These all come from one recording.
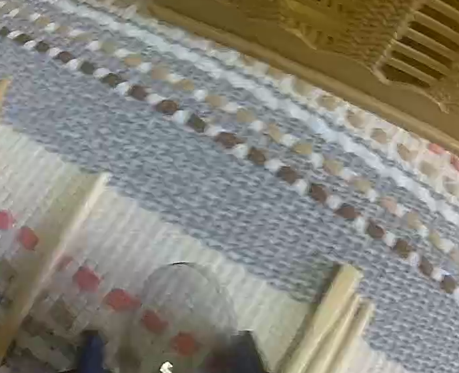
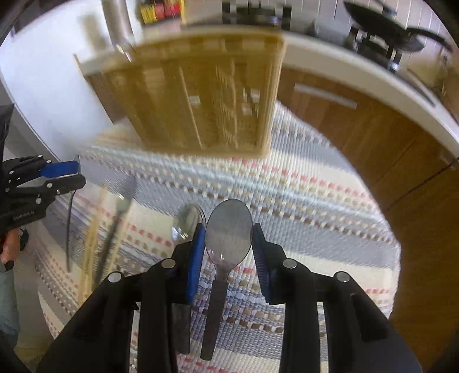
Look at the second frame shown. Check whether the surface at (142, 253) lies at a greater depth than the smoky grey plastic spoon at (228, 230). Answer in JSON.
{"result": true}
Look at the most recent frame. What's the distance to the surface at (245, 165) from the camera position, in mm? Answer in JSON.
{"result_mm": 228}
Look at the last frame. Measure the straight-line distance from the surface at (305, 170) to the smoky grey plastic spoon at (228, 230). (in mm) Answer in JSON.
{"result_mm": 148}
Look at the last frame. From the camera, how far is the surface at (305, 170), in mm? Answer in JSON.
{"result_mm": 220}
